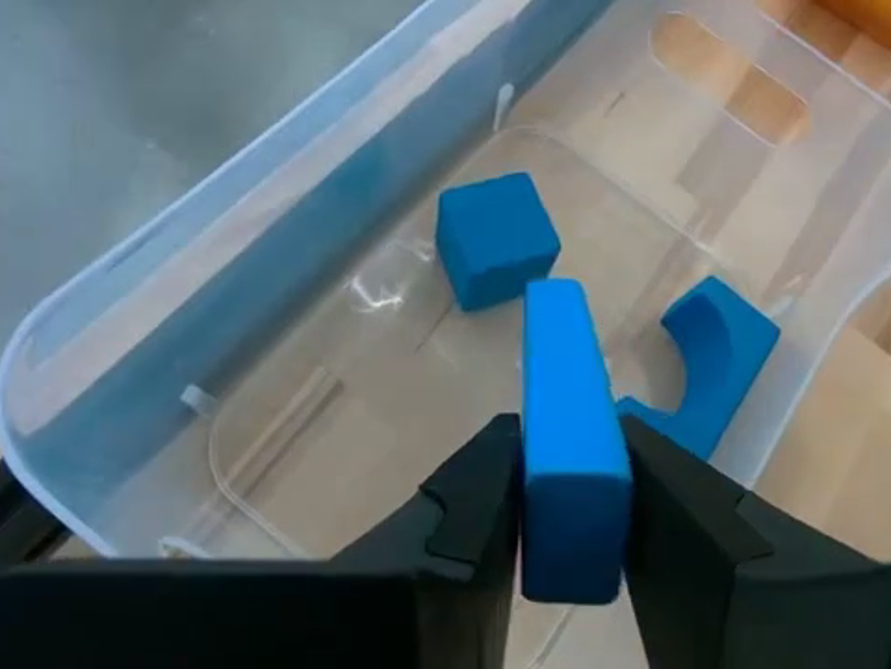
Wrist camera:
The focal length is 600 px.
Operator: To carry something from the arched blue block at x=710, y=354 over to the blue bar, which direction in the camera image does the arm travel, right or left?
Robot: Left.
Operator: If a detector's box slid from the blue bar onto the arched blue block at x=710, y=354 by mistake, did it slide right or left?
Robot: Right.
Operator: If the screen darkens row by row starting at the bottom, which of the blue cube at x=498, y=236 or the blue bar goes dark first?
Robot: The blue bar.
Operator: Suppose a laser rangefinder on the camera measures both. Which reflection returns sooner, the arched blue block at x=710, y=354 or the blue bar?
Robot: The blue bar.
